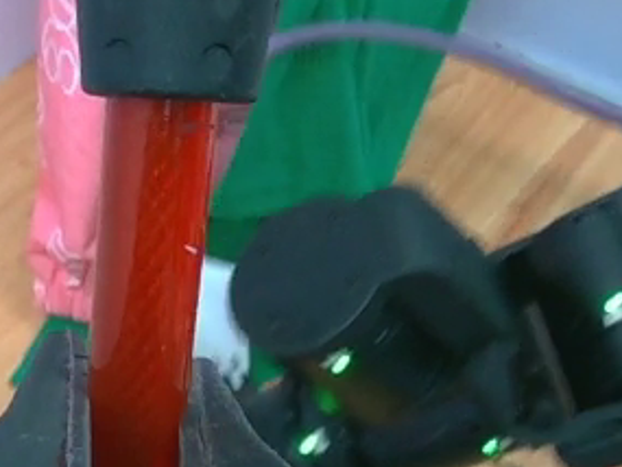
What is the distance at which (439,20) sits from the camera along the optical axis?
1.982 feet

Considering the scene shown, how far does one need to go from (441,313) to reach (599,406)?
63 millimetres

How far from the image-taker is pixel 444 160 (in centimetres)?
78.5

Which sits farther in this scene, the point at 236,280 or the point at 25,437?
the point at 236,280

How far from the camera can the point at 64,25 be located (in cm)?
50.5

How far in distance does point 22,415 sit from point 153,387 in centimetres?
1.6

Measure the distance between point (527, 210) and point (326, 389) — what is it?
488mm

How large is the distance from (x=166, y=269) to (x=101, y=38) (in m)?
0.03

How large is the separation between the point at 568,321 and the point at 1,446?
0.26 metres

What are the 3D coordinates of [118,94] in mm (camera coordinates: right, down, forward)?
(-20, -14, 97)

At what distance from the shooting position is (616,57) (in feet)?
2.84

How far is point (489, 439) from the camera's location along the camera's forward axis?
32.0 centimetres

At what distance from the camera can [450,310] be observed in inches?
11.52

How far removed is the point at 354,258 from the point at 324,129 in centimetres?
20.7

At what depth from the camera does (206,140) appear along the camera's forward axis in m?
0.10

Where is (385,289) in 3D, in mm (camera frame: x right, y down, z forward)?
(20, 16, 282)

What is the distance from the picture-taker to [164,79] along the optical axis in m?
0.10

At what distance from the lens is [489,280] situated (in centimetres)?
32.1

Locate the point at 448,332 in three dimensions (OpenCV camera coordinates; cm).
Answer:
(4.0, 3.0, 29.7)
